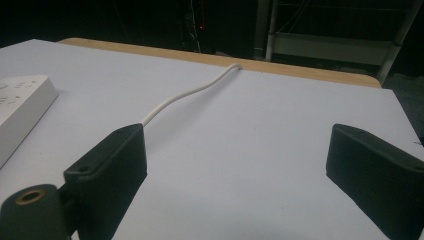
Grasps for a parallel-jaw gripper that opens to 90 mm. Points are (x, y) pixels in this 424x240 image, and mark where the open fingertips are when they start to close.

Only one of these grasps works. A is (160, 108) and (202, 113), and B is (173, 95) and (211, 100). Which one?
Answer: B

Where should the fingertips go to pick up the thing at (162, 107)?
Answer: [[199, 82], [216, 96]]

